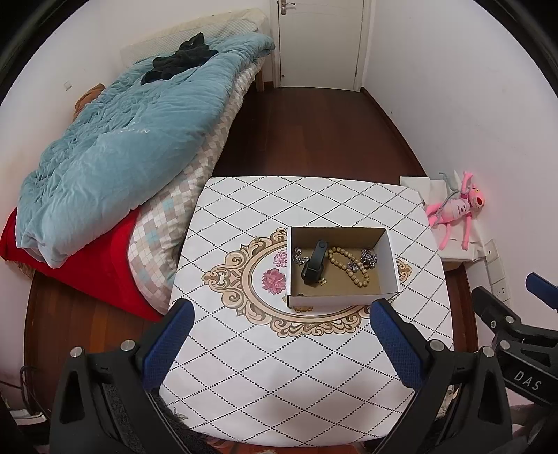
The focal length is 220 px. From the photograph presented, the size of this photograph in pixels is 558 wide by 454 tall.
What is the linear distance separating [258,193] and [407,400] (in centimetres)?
53.2

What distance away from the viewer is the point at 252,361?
30.3cm

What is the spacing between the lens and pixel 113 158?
34.0cm

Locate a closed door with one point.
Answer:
[321,42]

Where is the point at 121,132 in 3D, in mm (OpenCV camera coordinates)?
(-402, -264, 379)

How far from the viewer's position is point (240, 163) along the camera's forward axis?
1184 millimetres

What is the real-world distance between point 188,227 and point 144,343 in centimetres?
46.4

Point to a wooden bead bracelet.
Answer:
(348, 269)

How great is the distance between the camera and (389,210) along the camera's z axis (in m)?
0.45

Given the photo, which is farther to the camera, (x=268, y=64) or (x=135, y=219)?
(x=268, y=64)

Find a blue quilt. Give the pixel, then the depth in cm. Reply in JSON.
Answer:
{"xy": [114, 150], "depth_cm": 34.8}

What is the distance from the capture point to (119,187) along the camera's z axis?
0.34m

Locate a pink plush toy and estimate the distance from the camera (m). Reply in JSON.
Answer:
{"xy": [457, 206], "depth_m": 0.660}

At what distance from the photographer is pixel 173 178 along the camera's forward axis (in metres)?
0.48

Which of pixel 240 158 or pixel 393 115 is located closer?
pixel 240 158

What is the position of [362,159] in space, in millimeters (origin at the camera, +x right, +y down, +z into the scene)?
(505, -485, 1201)

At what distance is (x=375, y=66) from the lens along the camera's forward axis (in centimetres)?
135.0

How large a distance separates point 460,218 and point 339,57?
6.156 feet

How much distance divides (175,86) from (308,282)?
1132 millimetres

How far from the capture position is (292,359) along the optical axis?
0.30m

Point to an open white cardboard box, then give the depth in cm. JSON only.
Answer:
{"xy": [340, 299], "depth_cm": 30.8}

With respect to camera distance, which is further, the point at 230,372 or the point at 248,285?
the point at 248,285

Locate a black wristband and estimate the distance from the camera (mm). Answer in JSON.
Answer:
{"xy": [314, 262], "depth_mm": 339}
